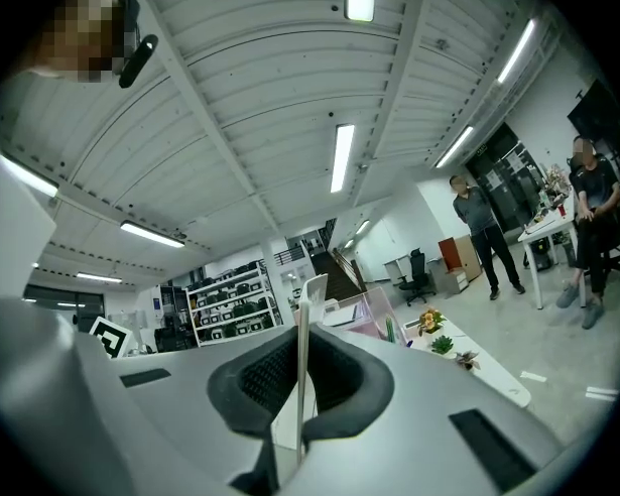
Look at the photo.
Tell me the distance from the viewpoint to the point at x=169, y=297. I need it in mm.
About 5126 millimetres.
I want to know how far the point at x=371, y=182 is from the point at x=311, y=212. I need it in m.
The distance is about 1.611 metres.
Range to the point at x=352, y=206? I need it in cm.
Roughly 371.1 centimetres.
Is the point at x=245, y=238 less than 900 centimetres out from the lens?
yes
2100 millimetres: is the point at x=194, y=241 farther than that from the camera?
yes
